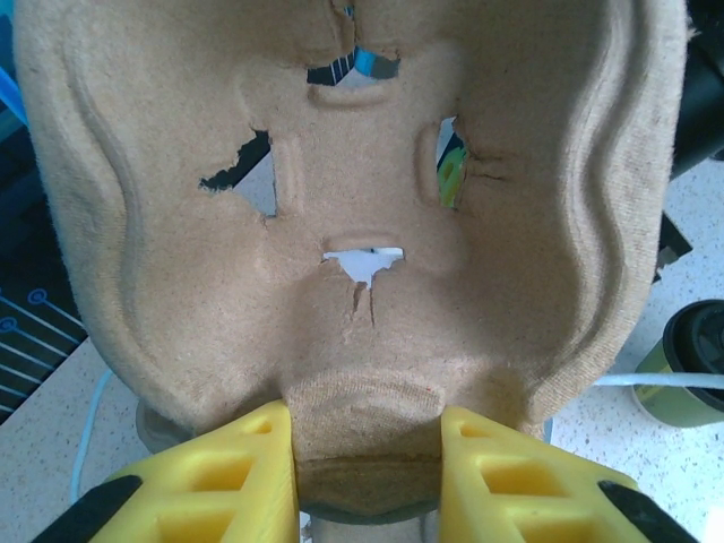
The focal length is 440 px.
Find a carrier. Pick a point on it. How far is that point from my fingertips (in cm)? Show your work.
Where the fingertips would meet: pixel (367, 432), depth: about 9.3 cm
Carrier: pixel (352, 192), depth: about 11.8 cm
Ahead = object depth - fingertip depth = 11.8 - 9.3 = 2.5 cm
Right of the fingertips: about -0.4 cm
Down from the fingertips: about -5.5 cm
Total distance = sqrt(ahead^2 + right^2 + down^2) = sqrt(2.5^2 + (-0.4)^2 + (-5.5)^2) = 6.1 cm
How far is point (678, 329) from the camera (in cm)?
32.7
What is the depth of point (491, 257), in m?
0.10
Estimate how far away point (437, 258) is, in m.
0.11
